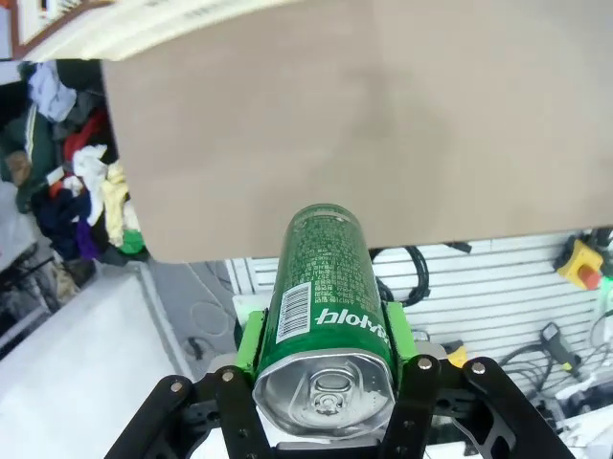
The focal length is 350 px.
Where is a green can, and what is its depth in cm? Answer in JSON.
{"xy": [324, 384], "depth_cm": 10.4}
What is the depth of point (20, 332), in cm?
189.4
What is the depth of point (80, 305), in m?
1.393
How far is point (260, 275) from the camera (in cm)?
69.7
